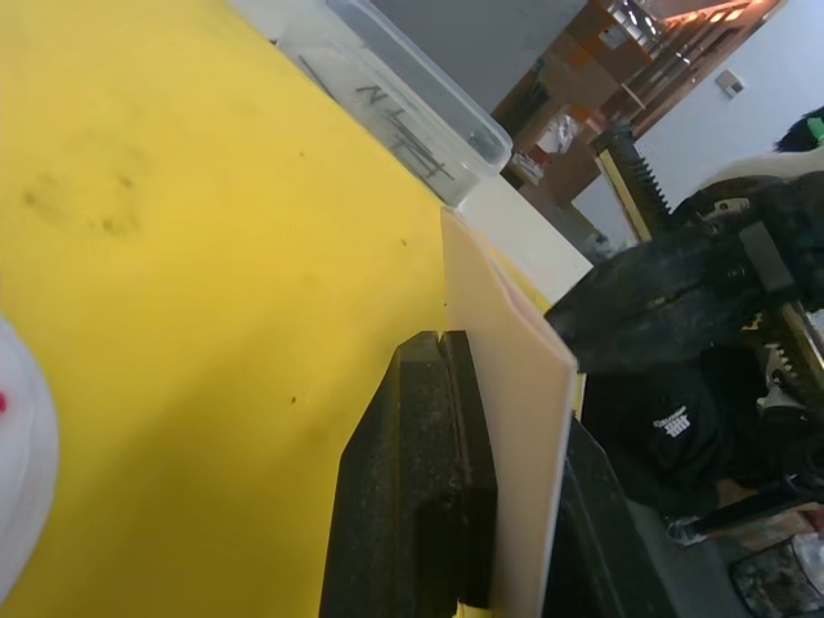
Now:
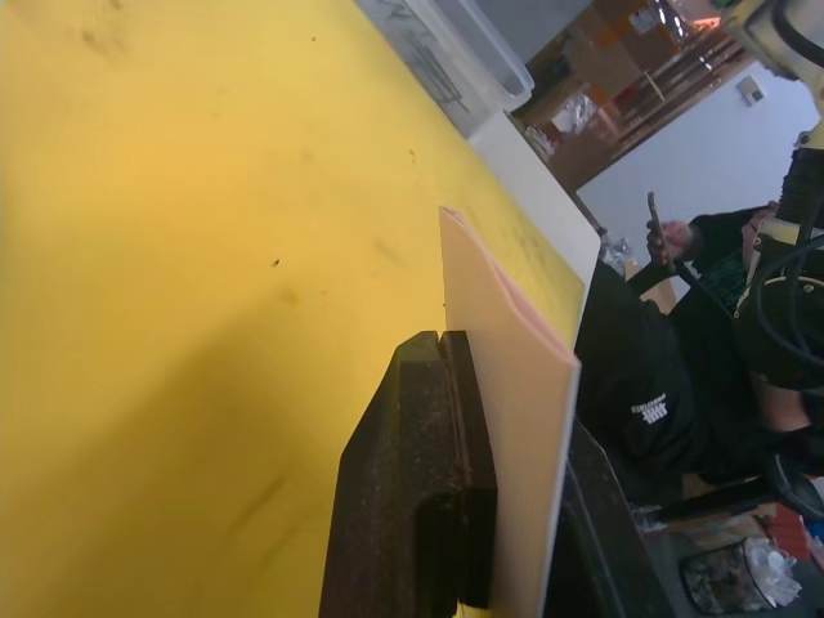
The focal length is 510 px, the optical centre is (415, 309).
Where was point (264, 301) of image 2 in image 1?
[285, 442]
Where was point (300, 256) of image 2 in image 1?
[312, 385]
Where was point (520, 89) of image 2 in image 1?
[501, 151]
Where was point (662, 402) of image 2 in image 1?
[683, 414]
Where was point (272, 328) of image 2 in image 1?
[294, 467]
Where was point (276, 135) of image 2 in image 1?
[276, 266]
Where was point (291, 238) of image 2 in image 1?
[302, 369]
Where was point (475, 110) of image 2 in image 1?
[459, 177]
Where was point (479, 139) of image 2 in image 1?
[464, 204]
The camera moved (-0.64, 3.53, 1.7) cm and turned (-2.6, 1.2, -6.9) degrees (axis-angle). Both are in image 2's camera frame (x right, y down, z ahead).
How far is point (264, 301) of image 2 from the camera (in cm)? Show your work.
Same point in image 1: (285, 442)
Lens distortion: small
Without the rotation = (285, 442) rotated by (2.6, -1.2, 6.9) degrees = (261, 401)
Shift in y = 401 - 301 = 100 px
Pixels from centre = 401 - 309 = 92 px
Depth = (focal length * move down - pixels from centre * move ahead) / shift = (510 * 3.53 - 92 * 1.7) / 100 = (1800.3 - 156.4) / 100 = 1643.9 / 100 = 16.4 cm
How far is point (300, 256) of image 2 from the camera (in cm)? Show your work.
Same point in image 1: (312, 385)
Lens distortion: small
Without the rotation = (312, 385) rotated by (2.6, -1.2, 6.9) degrees = (294, 348)
Shift in y = 348 - 256 = 92 px
Pixels from centre = 348 - 309 = 39 px
Depth = (focal length * move down - pixels from centre * move ahead) / shift = (510 * 3.53 - 39 * 1.7) / 92 = (1800.3 - 66.3) / 92 = 1734 / 92 = 18.8 cm
